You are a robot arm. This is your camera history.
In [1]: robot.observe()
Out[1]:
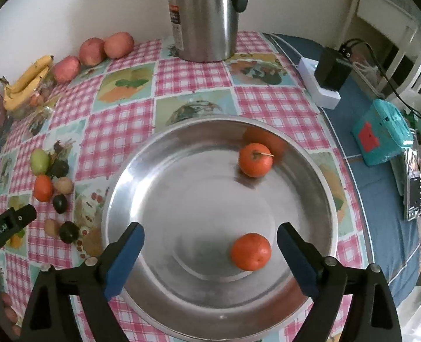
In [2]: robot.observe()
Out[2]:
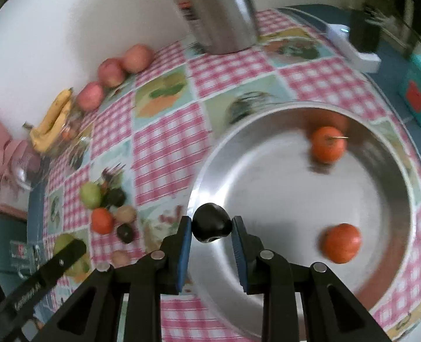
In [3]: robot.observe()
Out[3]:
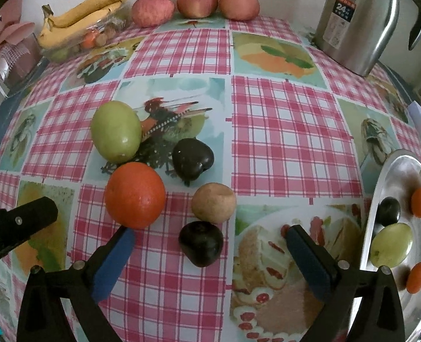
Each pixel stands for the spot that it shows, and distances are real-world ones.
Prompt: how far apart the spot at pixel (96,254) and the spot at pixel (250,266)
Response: Approximately 3.6 in.

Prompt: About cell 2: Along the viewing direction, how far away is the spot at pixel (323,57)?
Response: Approximately 7.7 in.

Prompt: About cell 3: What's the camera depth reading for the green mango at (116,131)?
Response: Approximately 4.0 in.

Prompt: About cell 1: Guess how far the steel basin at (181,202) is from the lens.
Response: Approximately 7.3 in.

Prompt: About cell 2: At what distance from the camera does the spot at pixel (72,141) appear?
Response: Approximately 14.5 in.

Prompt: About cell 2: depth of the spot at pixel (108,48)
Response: Approximately 12.1 in.

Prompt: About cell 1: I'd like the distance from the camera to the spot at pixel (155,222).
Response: Approximately 6.9 in.

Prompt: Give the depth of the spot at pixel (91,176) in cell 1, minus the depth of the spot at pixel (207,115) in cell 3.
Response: 2.3 in.

